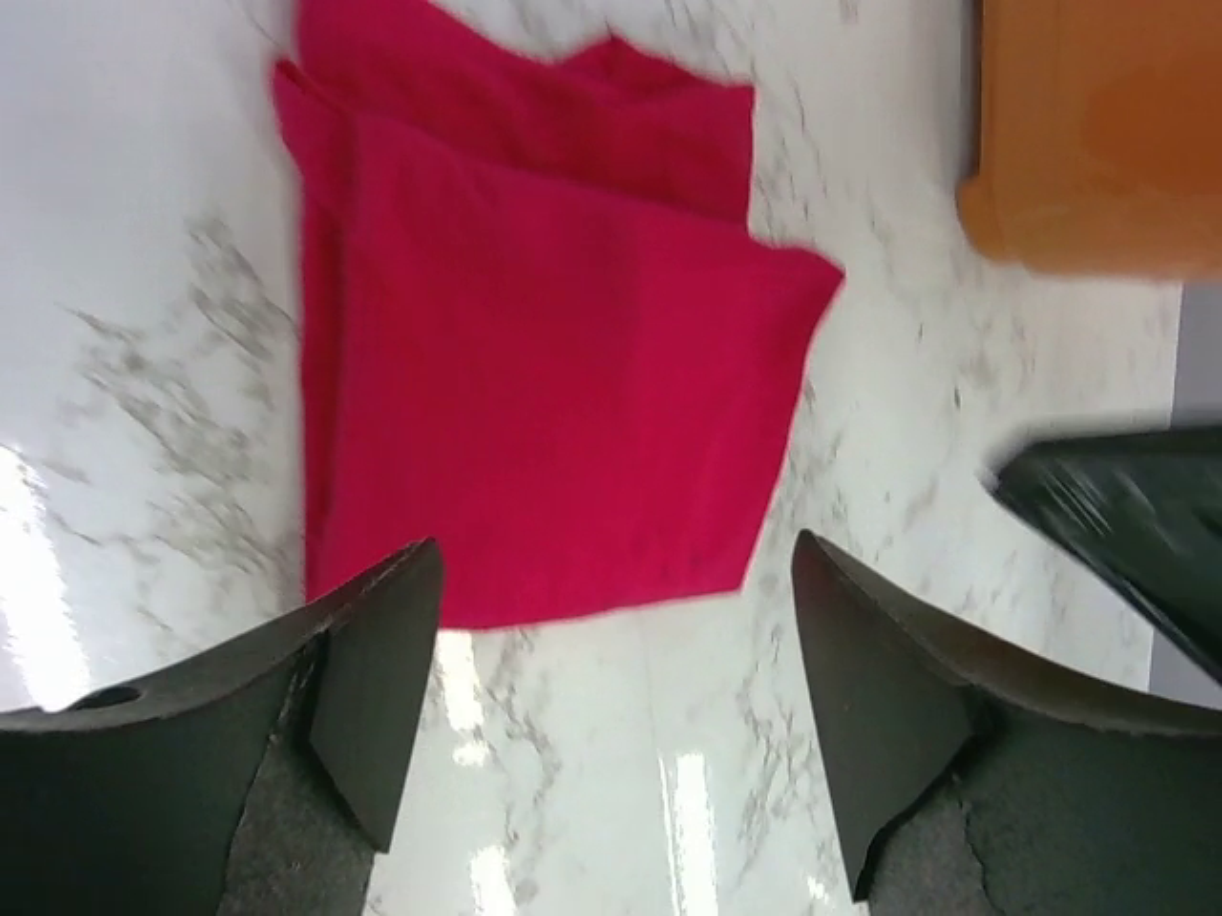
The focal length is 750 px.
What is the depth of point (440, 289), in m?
0.267
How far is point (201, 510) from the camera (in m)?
0.260
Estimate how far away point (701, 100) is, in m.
0.310
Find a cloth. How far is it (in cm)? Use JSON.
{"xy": [554, 348], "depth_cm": 29.2}
